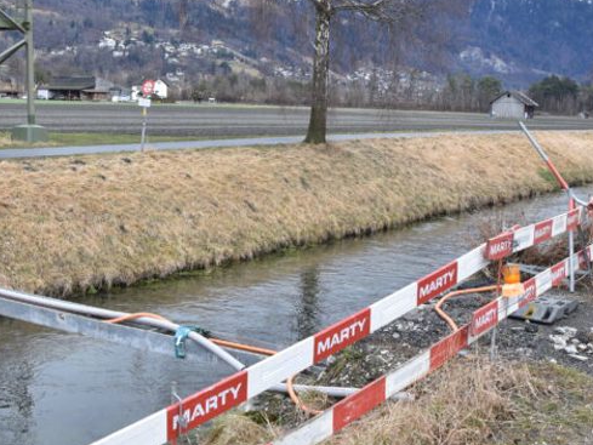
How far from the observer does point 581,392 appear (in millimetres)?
7823

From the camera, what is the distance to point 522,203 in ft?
113

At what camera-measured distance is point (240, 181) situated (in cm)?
2238

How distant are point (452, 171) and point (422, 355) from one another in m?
27.5

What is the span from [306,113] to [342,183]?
123 ft

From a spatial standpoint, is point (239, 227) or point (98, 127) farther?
point (98, 127)

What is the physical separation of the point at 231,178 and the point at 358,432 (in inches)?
624

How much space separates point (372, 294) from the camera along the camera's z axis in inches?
632

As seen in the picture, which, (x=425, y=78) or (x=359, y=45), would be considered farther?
(x=425, y=78)

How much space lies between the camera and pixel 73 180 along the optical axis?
57.9ft

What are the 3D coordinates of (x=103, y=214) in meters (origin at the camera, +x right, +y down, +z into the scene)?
(-3.94, -0.18, 16.96)

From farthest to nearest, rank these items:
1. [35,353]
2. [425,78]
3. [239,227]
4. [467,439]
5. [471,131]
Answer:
1. [471,131]
2. [425,78]
3. [239,227]
4. [35,353]
5. [467,439]

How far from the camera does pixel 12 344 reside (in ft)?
38.9

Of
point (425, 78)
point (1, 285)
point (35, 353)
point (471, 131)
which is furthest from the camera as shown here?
point (471, 131)

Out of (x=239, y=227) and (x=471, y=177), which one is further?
(x=471, y=177)

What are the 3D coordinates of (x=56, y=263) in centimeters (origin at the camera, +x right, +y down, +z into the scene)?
(-437, 75, 1502)

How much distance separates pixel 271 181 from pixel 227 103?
57.8 m

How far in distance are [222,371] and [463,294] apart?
3.38 m

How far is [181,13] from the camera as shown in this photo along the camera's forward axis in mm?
25914

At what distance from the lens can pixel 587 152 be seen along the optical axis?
4981 cm

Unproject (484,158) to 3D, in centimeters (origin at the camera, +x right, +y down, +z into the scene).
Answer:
(797, -277, 3821)

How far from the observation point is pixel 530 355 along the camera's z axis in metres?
9.06

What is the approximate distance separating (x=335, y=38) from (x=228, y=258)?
430 inches
